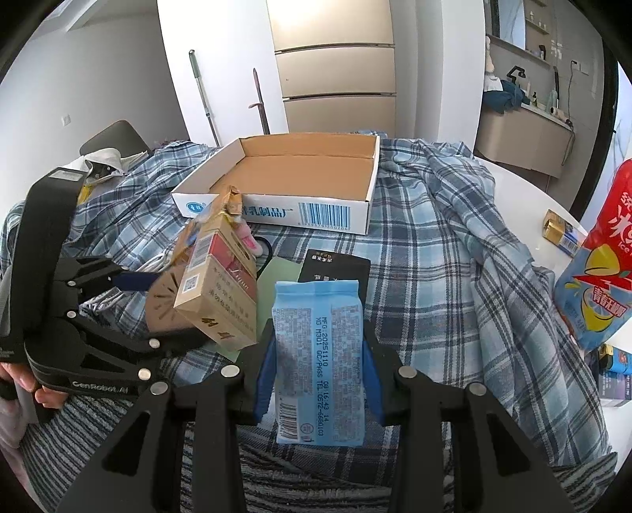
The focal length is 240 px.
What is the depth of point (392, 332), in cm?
16.4
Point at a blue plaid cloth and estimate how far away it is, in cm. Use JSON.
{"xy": [434, 257], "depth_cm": 20.5}
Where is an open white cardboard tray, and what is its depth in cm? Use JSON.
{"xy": [276, 208], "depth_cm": 23.5}
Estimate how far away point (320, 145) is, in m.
0.35
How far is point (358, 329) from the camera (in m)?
0.10
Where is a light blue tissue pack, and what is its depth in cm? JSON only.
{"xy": [318, 362], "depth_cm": 9.8}
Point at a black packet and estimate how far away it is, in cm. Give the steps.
Pixel: (336, 268)
Endpoints: (304, 261), (367, 282)
Span in pixels = √((367 - 304)² + (282 - 261)²) = 66 px
Actual span ≈ 4.7 cm
Distance = focal length · actual span / span in pixels = 240 · 4.7 / 66 = 17.1 cm
